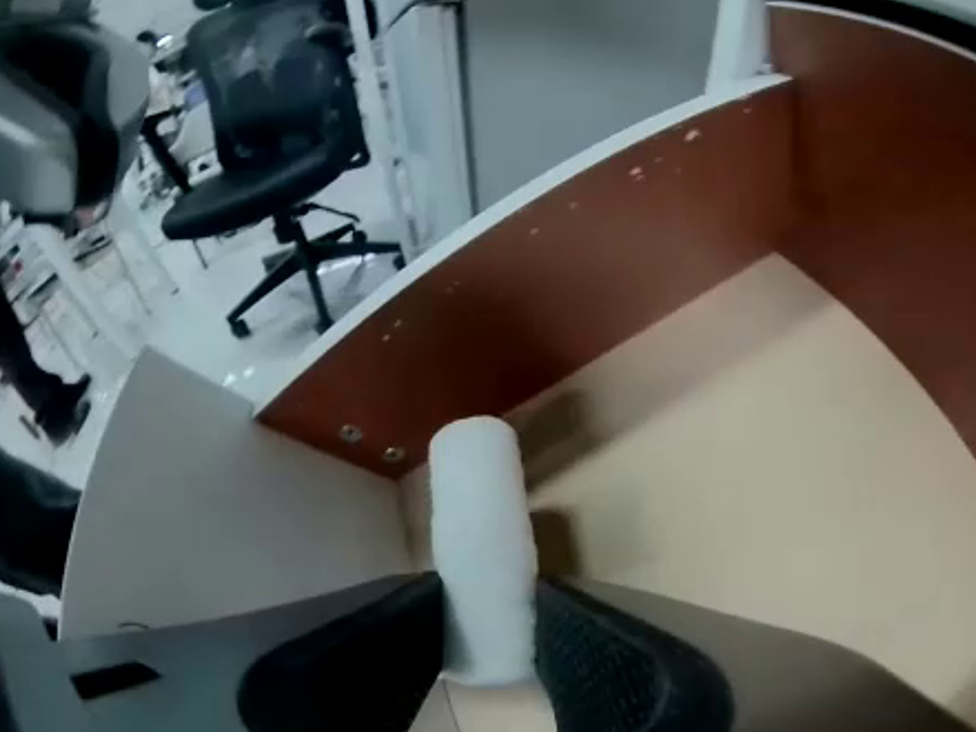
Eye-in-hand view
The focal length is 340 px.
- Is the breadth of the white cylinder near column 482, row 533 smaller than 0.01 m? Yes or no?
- no
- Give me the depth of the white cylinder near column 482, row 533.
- about 0.105 m
